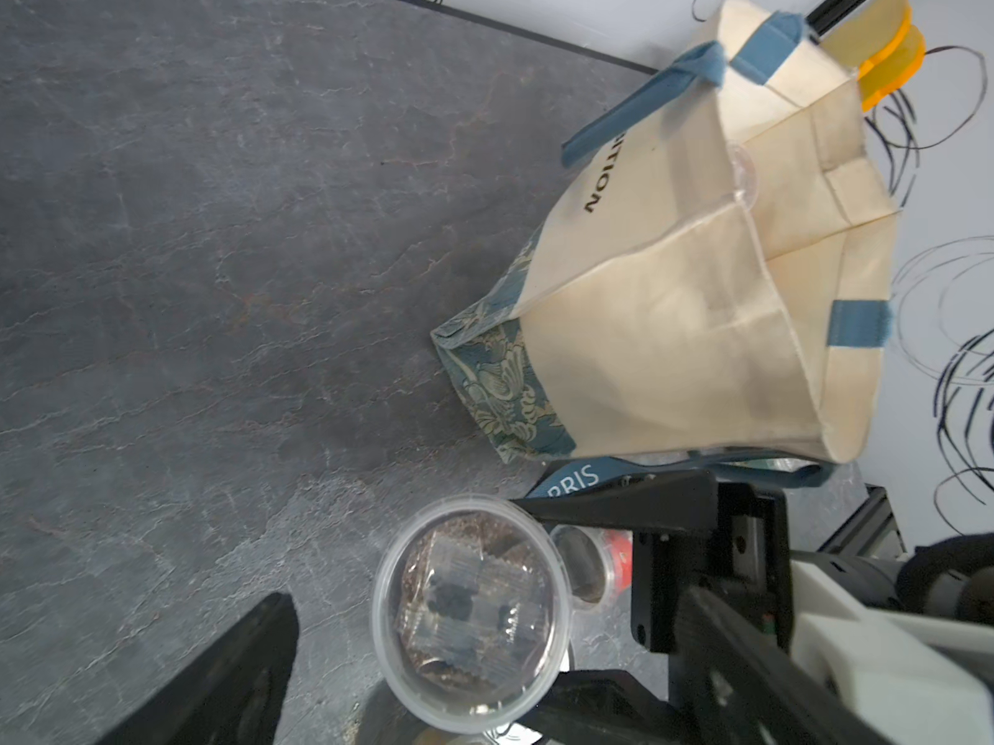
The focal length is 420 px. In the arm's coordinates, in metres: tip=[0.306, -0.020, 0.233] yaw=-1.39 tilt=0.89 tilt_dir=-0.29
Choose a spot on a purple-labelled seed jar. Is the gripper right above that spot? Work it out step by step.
Purple-labelled seed jar: at (470, 614)
Going straight down, the gripper lands at: (407, 581)
Error right in the picture ≈ 0.020 m
Error up in the picture ≈ -0.011 m
Picture right, in the arm's axes = (cos(yaw), sin(yaw)) = (cos(-1.39), sin(-1.39)) = (0.180, -0.984)
Picture up, in the arm's axes = (-sin(yaw), cos(yaw)) = (0.984, 0.180)
Move = error right * picture right + error up * picture up = 0.020 * (0.180, -0.984) + (-0.011) * (0.984, 0.180) = (-0.007, -0.022) m
New position = tip + move = (0.306, -0.020) + (-0.007, -0.022) = (0.299, -0.042) m
Length of the move = sqrt((-0.007)^2 + (-0.022)^2) = 0.023 m
Lined up (within 0.02 m)? 0.023 >= 0.02, so no
